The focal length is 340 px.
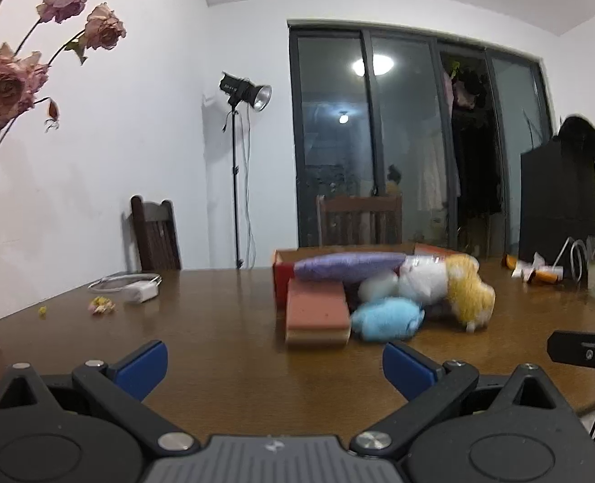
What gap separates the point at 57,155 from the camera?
62.9 centimetres

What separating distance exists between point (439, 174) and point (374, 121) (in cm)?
63.4

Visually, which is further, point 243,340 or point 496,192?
point 496,192

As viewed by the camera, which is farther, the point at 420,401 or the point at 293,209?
the point at 293,209

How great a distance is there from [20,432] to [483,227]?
3.110 metres

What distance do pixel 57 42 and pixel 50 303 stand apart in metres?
0.615

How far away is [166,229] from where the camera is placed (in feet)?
4.333

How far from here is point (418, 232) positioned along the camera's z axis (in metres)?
2.452

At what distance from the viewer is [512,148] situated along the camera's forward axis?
2349 mm

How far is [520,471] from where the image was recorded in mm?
40

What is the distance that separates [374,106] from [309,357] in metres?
2.341

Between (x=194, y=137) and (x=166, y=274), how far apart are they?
1.294 metres

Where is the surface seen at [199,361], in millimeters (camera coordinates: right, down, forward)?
(-101, 125, 327)

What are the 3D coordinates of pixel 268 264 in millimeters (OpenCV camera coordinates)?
(-191, 153, 2252)

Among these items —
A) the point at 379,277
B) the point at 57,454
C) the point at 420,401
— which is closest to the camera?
the point at 57,454

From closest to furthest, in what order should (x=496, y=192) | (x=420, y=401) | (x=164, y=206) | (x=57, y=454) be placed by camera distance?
(x=57, y=454) → (x=420, y=401) → (x=164, y=206) → (x=496, y=192)

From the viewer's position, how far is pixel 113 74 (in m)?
0.871

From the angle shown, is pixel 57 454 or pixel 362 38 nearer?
pixel 57 454

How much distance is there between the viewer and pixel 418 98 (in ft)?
7.682

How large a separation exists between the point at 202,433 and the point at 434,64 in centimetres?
286.3

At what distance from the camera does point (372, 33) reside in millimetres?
2256

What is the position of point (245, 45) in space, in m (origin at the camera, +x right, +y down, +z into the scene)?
(-0.356, -1.434, 2.151)

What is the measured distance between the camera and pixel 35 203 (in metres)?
0.555
